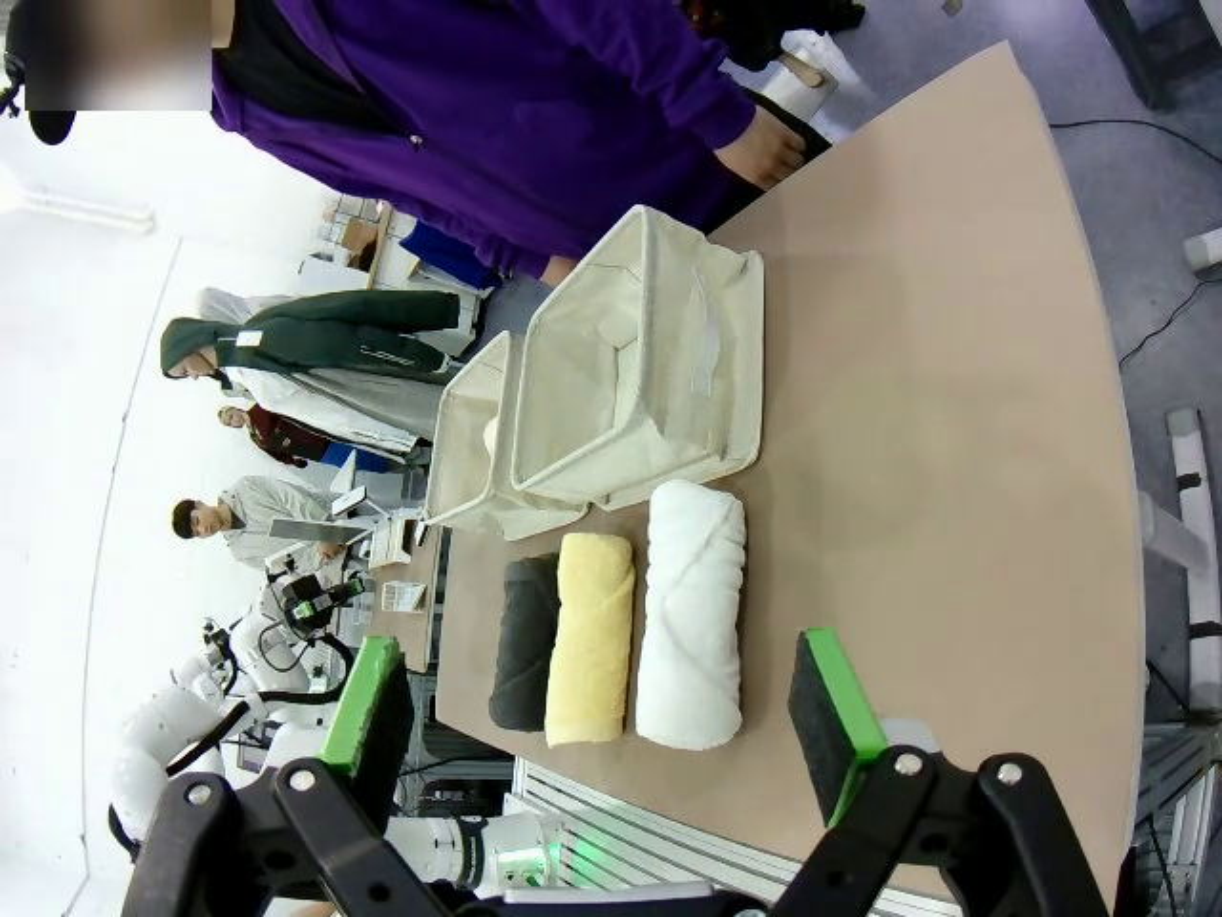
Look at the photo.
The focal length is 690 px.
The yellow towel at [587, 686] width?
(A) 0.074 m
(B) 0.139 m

A

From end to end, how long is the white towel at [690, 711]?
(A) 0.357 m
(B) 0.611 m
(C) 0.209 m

C

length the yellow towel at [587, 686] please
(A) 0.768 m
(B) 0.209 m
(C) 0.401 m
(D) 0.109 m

B

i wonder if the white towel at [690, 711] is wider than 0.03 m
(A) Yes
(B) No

A

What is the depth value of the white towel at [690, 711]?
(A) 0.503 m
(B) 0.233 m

A

